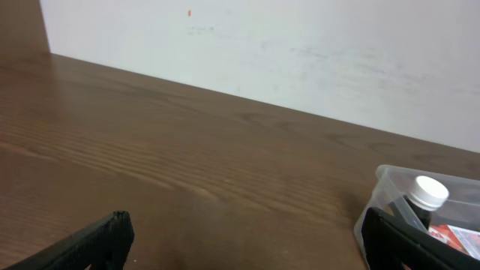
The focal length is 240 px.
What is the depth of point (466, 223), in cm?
33.2
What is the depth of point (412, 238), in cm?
6.5
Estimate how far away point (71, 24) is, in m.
0.583
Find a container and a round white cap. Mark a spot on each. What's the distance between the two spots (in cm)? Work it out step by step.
Container: at (459, 212), depth ≈ 32.6 cm
Round white cap: at (427, 194), depth ≈ 23.3 cm
Difference across the image ≈ 12.3 cm
Depth difference = 32.6 - 23.3 = 9.3 cm
Total distance = √(difference across the image² + depth difference²) = √(12.3² + 9.3²) = 15.4 cm
